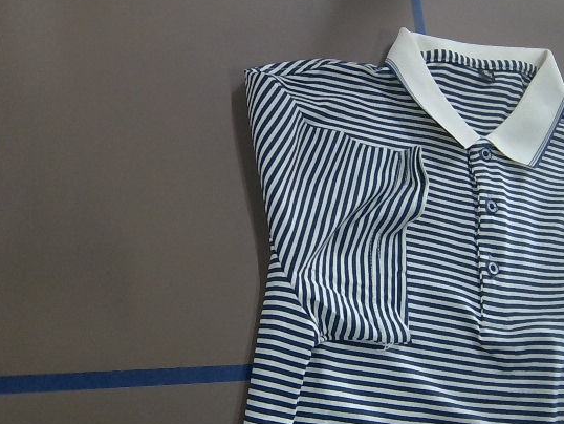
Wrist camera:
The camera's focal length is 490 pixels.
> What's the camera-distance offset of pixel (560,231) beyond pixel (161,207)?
Around 3.2 in, I think.
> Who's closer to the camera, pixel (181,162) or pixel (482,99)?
pixel (181,162)
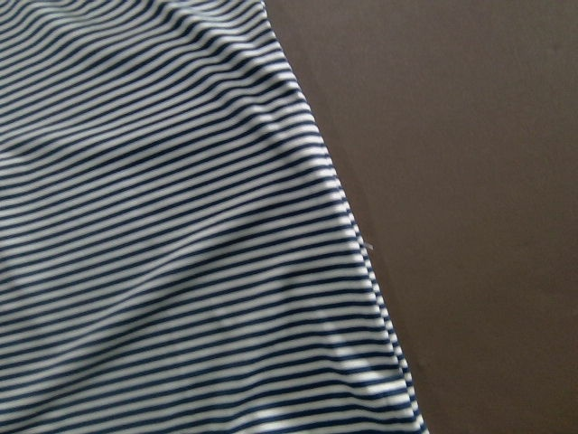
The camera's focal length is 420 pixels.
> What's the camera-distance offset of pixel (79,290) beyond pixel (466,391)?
Around 1.7 in, I think.
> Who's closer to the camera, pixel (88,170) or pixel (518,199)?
pixel (518,199)
